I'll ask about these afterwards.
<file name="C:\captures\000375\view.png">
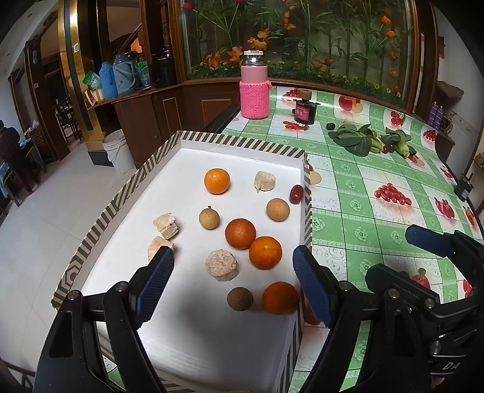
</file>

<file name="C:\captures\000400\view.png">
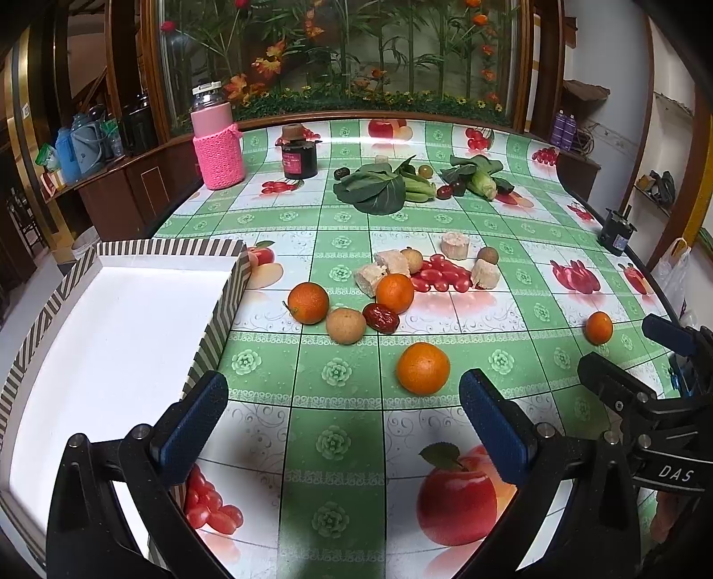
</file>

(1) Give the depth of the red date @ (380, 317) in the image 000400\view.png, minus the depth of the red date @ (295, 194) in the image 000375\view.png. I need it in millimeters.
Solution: -37
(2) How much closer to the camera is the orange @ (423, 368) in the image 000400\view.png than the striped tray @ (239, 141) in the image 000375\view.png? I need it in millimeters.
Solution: 141
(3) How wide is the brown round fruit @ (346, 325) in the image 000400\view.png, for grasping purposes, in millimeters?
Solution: 28
